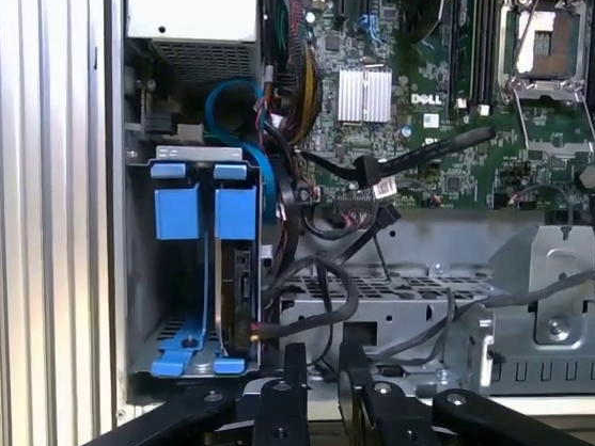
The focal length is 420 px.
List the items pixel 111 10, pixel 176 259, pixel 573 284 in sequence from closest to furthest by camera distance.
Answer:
pixel 111 10 → pixel 573 284 → pixel 176 259

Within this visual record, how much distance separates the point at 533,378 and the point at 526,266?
81mm

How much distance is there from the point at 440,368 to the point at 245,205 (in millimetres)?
173

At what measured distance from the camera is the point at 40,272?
362mm

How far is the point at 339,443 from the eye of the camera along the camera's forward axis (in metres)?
0.218

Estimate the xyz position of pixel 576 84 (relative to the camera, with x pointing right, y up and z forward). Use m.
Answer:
(0.241, 0.120, 0.368)

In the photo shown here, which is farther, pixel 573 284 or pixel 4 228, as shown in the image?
pixel 4 228

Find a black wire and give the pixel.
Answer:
(322, 291)

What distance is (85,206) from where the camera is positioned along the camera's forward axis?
1.191 ft

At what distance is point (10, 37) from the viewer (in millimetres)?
348

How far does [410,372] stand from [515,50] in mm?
282

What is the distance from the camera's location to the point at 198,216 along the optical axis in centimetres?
22.0

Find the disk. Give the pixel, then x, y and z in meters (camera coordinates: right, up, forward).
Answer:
(237, 291), at (-0.033, -0.038, 0.229)

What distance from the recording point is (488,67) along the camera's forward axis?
354 mm

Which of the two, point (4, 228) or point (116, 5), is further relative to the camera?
point (4, 228)

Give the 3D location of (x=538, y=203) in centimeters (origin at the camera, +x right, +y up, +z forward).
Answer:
(21.4, 1.7, 37.6)

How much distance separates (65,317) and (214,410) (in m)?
0.322

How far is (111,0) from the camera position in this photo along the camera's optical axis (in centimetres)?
19.4

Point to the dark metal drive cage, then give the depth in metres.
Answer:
(138,280), 0.243 metres

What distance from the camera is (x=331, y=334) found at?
279 millimetres
